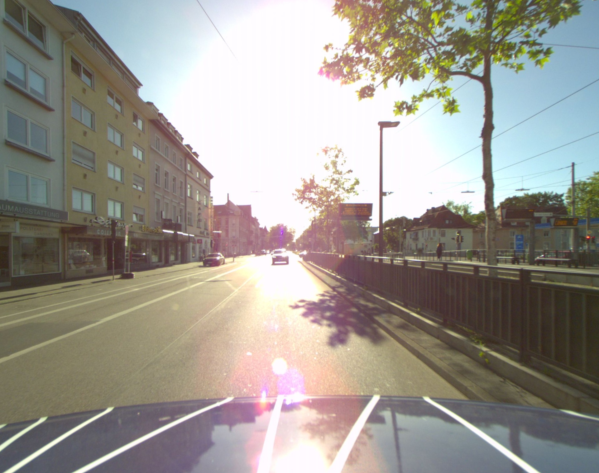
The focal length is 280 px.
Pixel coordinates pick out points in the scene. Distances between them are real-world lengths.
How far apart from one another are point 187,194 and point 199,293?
2849 cm

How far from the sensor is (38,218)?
1246 centimetres

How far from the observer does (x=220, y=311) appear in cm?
778

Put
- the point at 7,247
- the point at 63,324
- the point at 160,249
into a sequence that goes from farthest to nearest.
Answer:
the point at 160,249 → the point at 7,247 → the point at 63,324

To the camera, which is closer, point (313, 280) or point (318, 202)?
point (313, 280)

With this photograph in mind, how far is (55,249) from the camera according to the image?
49.4 ft

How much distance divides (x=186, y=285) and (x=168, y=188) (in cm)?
2061

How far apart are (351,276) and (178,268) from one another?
2194 cm

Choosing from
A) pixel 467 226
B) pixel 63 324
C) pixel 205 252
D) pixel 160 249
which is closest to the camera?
pixel 63 324

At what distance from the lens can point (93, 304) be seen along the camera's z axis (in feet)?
30.3

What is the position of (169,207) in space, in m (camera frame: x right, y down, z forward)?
(-14.56, -3.22, 30.94)

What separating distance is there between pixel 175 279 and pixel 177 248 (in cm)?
1764

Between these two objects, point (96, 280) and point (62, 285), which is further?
point (96, 280)

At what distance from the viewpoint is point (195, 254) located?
134 ft

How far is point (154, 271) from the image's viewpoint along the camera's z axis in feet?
75.2

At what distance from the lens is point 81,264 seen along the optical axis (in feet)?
64.7

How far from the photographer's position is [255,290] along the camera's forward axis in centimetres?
1164

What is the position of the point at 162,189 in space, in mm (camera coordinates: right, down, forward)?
(-14415, -4849, 29189)

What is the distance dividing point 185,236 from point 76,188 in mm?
15702

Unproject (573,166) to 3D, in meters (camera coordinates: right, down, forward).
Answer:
(32.80, -8.25, 37.07)

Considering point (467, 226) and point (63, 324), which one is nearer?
point (63, 324)

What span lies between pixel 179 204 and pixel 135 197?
1050 centimetres

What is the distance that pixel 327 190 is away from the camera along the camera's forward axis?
17.5m
